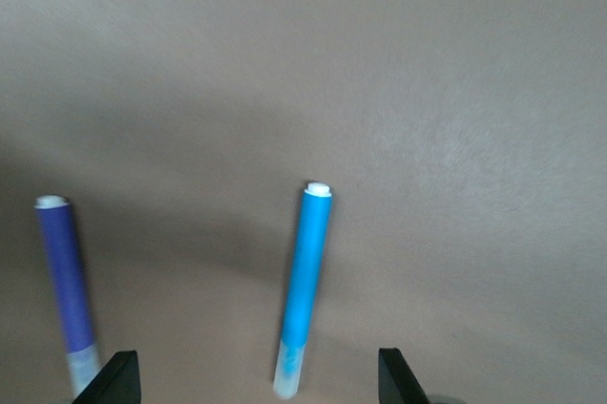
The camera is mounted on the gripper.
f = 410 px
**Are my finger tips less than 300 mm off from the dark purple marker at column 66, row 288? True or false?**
true

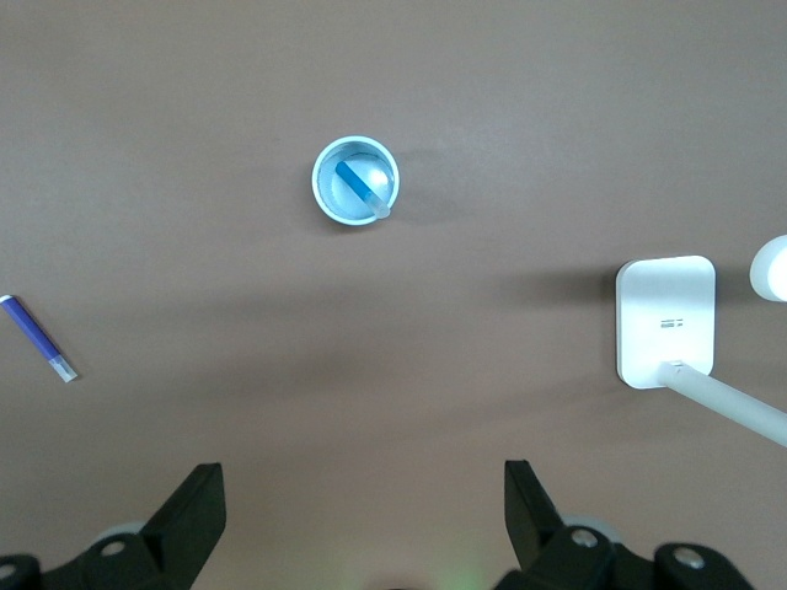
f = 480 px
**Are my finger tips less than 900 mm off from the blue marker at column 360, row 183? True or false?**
true

